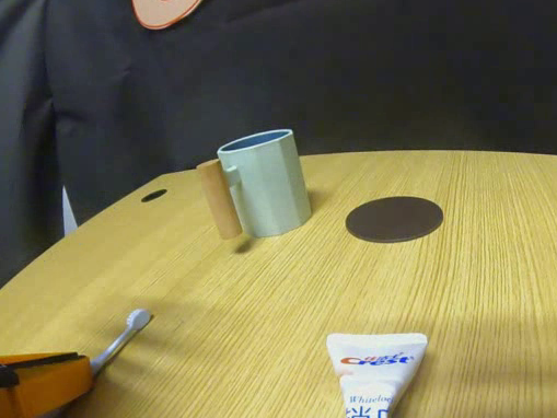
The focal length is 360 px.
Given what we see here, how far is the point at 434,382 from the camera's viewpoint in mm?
138

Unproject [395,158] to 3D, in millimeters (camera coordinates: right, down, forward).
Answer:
(161, -86, 476)

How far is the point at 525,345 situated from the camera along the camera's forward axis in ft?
0.452

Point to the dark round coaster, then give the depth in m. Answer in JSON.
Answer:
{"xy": [394, 219], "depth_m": 0.306}

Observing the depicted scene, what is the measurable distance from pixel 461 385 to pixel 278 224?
0.770ft

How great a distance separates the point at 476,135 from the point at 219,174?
356mm

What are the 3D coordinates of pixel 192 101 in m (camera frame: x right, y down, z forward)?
(-0.177, -0.243, 0.649)

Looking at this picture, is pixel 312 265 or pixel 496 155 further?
pixel 496 155

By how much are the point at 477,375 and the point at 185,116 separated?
689 millimetres

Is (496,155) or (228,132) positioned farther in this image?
(228,132)

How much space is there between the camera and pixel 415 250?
253 millimetres

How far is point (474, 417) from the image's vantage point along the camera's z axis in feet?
0.365

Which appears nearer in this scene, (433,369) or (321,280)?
(433,369)

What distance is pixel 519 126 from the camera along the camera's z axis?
0.384m

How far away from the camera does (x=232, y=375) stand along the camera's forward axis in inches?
7.22

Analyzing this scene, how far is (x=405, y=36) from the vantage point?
39.8 centimetres

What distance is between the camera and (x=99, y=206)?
2.705ft

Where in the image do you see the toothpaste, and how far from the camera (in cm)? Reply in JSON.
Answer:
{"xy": [373, 401], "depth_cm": 12.2}

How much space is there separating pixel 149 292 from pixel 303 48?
426mm
